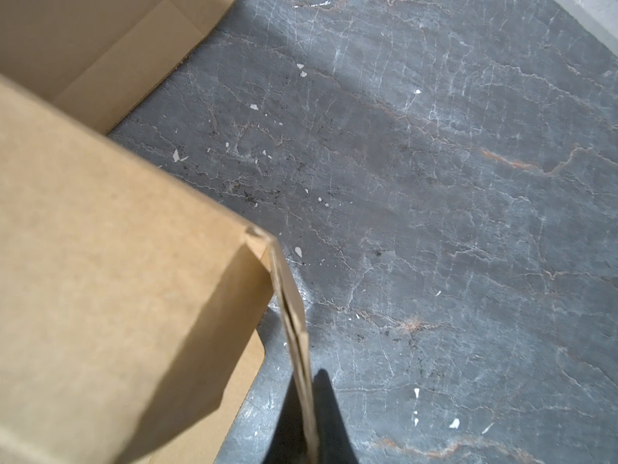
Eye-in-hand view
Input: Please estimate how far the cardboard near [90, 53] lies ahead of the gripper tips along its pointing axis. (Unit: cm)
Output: 18.8 cm
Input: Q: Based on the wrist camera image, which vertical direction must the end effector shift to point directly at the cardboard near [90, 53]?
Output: up
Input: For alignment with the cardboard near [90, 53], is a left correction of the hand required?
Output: yes
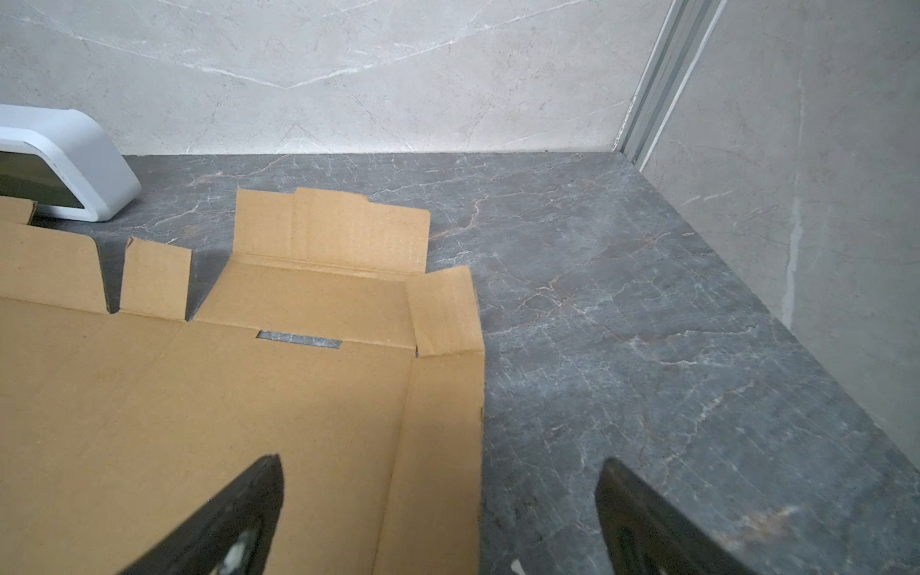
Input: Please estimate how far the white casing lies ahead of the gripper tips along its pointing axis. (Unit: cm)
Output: 21.1 cm
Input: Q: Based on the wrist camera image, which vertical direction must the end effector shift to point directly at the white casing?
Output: up
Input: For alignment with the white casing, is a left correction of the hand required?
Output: yes
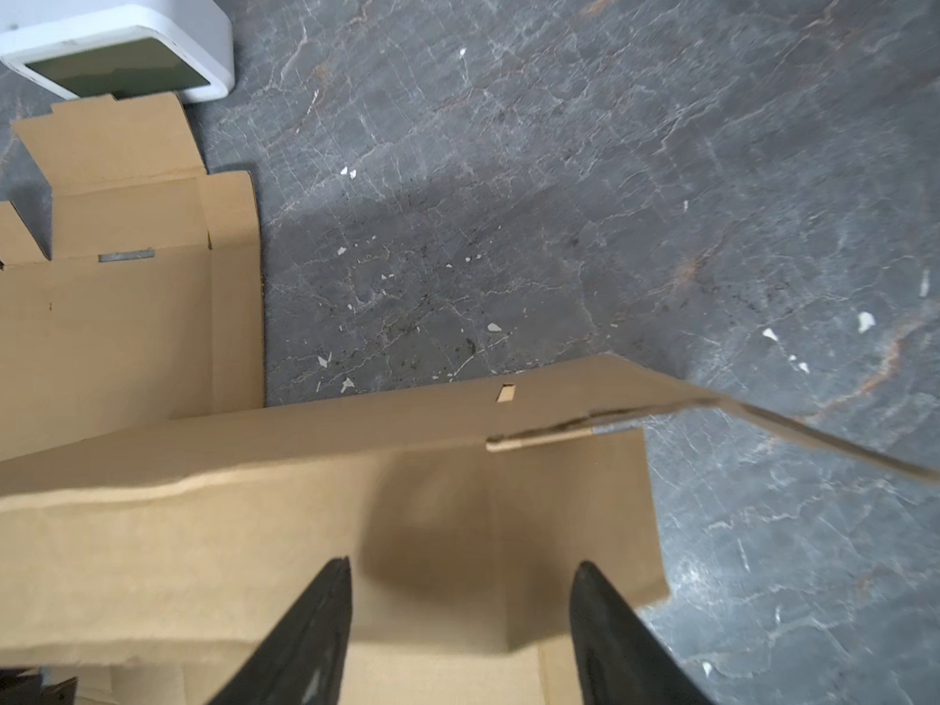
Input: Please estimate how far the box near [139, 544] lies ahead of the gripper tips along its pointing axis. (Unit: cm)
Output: 1.9 cm
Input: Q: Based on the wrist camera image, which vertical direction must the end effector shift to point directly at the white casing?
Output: up
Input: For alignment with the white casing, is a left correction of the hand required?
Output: yes
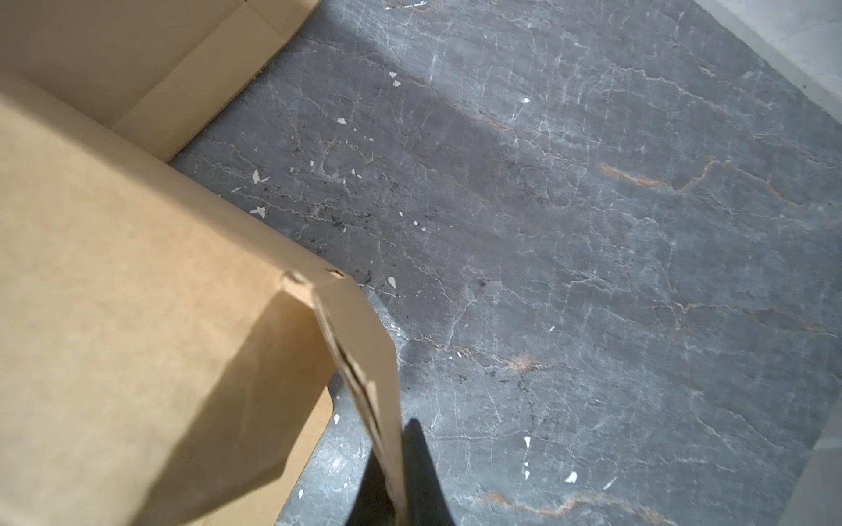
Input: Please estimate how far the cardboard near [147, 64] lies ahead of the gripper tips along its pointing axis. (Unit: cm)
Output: 19.4 cm
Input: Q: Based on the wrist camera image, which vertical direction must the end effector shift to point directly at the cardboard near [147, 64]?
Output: up
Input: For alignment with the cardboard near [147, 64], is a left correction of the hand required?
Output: yes
